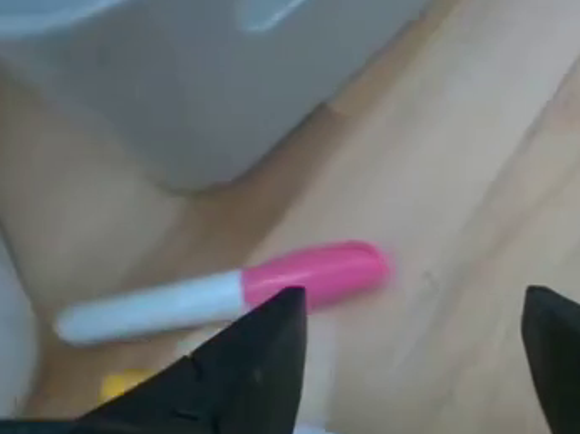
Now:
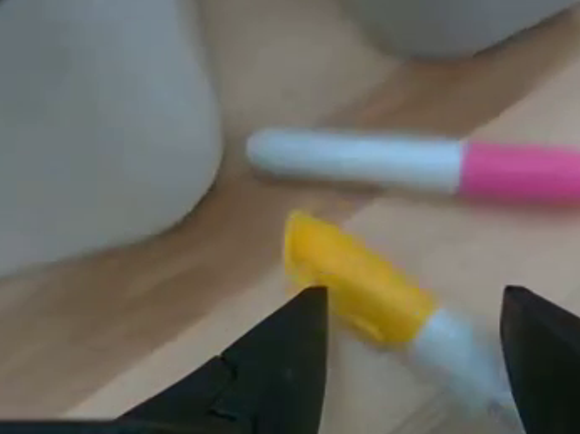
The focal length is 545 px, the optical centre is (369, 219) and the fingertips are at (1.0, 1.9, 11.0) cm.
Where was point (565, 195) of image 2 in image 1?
[340, 287]
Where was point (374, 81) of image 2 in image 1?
[165, 224]
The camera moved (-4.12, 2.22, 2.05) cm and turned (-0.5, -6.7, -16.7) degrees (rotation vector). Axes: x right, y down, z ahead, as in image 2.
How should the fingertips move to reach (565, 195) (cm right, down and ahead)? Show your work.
In image 1: (340, 287)
Lens distortion: small
Without the rotation = (340, 287) rotated by (0.5, 6.7, 16.7) degrees = (385, 280)
Parallax in x = 385 - 565 = -180 px
Pixels from centre = 385 - 369 = 16 px
Depth = (focal length × move right - pixels from centre × move ahead) / parallax = (545 × (-4.12) - 16 × 2.05) / (-180) = (-2245.4 - 32.8) / (-180) = -2278.2 / (-180) = 12.7 cm
Right of the camera = (x - centre x) × depth / focal length = (565 - 369) × 12.7 / 545 = 4.6 cm
Down from the camera = (y - centre y) × depth / focal length = (195 - 219) × 12.7 / 545 = -0.6 cm
From the fingertips = (right, down, depth) - fingertips = (4.6, -0.6, 12.7) - (1.0, 1.9, 11.0) = (3.6, -2.5, 1.7) cm
Between the fingers? no
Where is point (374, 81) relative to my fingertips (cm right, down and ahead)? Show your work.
In image 1: (165, 224)
Lens distortion: small
Without the rotation = (165, 224) rotated by (0.5, 6.7, 16.7) degrees = (242, 171)
Parallax in x = 242 - 374 = -132 px
Pixels from centre = 242 - 369 = -127 px
Depth = (focal length × move right - pixels from centre × move ahead) / parallax = (545 × (-4.12) - (-127) × 2.05) / (-132) = (-2245.4 - (-260.35)) / (-132) = -1985.05 / (-132) = 15.0 cm
Right of the camera = (x - centre x) × depth / focal length = (374 - 369) × 15.0 / 545 = 0.1 cm
Down from the camera = (y - centre y) × depth / focal length = (81 - 219) × 15.0 / 545 = -3.8 cm
From the fingertips = (right, down, depth) - fingertips = (0.1, -3.8, 15.0) - (1.0, 1.9, 11.0) = (-0.9, -5.7, 4.0) cm
Between the fingers? no
